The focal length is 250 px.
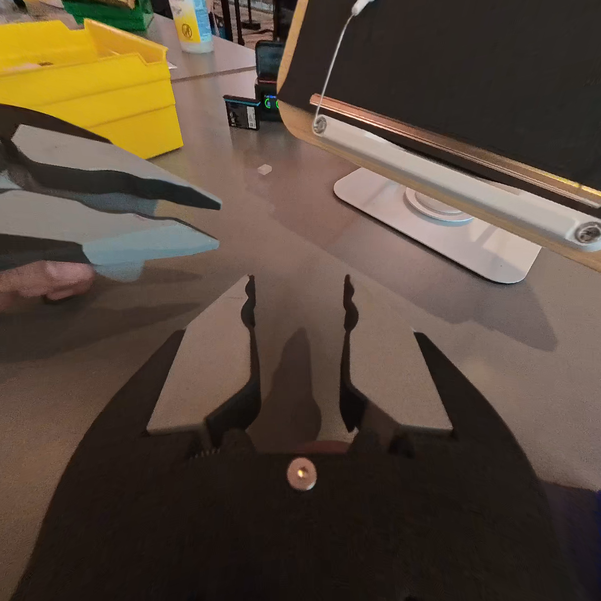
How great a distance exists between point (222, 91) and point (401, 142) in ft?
1.625

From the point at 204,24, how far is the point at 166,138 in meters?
0.549

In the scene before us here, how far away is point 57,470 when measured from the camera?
0.459 ft

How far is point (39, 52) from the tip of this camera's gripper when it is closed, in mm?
501

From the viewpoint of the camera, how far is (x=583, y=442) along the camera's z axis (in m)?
0.161

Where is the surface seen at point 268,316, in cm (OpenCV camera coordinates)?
(-2.6, 1.3, 20.6)

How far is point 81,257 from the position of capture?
0.395 feet

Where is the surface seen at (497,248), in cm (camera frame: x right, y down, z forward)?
(20.4, -5.4, 26.1)

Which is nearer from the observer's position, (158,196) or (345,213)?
(158,196)

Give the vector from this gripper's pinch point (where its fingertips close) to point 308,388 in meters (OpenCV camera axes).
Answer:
(0.006, 0.074, 0.020)

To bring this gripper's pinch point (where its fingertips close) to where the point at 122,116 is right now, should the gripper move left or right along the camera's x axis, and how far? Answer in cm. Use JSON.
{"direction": "left", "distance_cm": 20.2}

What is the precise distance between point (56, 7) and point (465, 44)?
1560 mm

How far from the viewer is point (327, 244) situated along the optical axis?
0.260m

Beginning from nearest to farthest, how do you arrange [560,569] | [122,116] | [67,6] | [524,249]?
[560,569], [524,249], [122,116], [67,6]

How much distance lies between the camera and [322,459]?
0.052 m

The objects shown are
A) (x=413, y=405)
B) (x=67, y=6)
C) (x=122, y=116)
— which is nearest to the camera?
(x=413, y=405)

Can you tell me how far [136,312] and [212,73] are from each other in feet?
2.093

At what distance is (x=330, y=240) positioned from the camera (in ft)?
0.865

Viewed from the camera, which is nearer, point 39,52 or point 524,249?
point 524,249

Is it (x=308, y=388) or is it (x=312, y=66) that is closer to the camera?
(x=308, y=388)

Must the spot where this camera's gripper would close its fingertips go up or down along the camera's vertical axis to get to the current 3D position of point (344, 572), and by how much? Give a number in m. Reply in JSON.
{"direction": "down", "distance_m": 0.056}

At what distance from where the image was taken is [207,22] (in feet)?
2.067

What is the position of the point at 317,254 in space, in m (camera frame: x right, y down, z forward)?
(0.017, -0.045, 0.250)

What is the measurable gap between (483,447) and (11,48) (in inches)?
23.45

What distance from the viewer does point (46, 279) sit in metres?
0.132

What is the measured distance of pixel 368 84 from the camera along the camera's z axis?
0.637 feet

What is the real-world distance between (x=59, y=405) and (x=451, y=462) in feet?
0.706
